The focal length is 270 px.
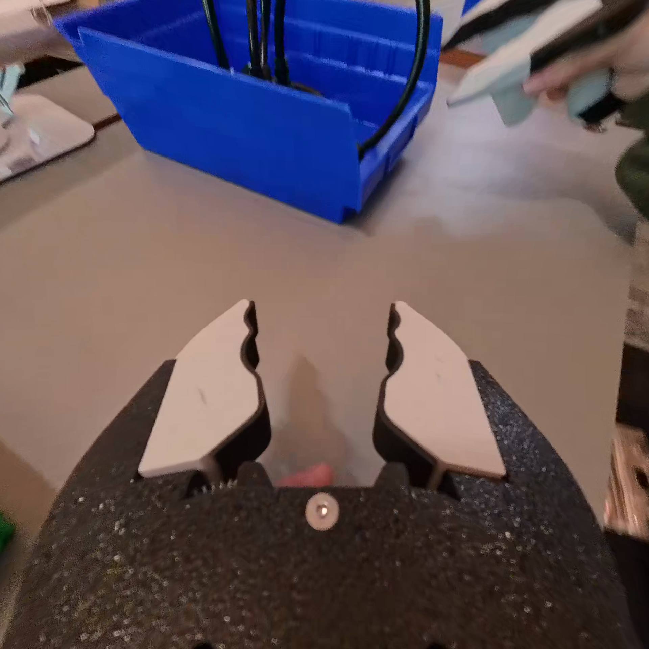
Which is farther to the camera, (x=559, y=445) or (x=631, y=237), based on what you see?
(x=631, y=237)

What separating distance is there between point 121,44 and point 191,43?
0.166 meters

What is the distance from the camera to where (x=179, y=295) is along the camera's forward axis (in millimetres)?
224

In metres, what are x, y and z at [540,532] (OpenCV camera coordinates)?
(0.039, 0.038, 0.050)

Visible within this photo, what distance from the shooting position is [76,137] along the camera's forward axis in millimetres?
321

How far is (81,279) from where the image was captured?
22.8 centimetres

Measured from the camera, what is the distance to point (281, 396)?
18.6cm

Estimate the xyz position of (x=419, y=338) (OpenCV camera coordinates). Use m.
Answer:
(0.035, 0.005, 0.099)

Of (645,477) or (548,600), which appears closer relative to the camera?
(548,600)

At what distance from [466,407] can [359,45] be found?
0.408 metres

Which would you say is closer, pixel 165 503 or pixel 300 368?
pixel 165 503

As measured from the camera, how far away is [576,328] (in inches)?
8.54

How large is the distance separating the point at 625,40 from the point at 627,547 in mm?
341

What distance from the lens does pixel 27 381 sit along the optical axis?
186 millimetres

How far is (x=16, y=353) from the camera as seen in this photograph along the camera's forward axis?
19.6cm

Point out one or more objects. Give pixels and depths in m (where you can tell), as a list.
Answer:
- cords [254, 41]
- grey table [175, 281]: 0.231 m
- blue bin [224, 119]: 0.227 m

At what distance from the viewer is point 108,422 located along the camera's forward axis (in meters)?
0.175

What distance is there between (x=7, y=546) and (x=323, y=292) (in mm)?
236
